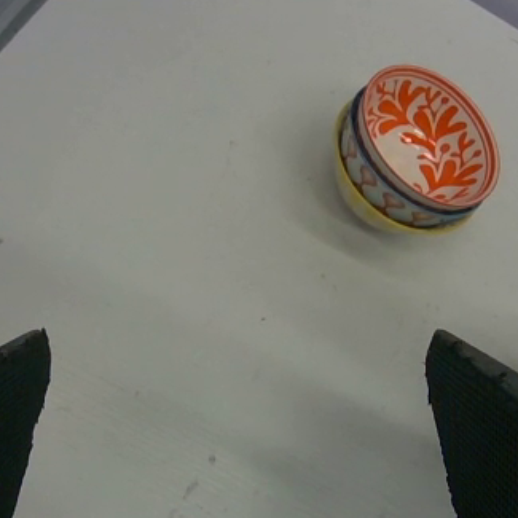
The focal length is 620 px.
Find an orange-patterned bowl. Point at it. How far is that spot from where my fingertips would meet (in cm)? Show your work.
Where the fingertips would meet: at (230, 377), depth: about 14.8 cm
Orange-patterned bowl: at (426, 134), depth: about 48.0 cm
Ahead = object depth - fingertip depth = 48.0 - 14.8 = 33.2 cm
Right of the fingertips: about 13.3 cm
Down from the fingertips: about -13.2 cm
Total distance = sqrt(ahead^2 + right^2 + down^2) = sqrt(33.2^2 + 13.3^2 + (-13.2)^2) = 38.1 cm
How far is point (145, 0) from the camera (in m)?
0.509
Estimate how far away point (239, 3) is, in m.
0.538
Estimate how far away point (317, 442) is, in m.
0.408
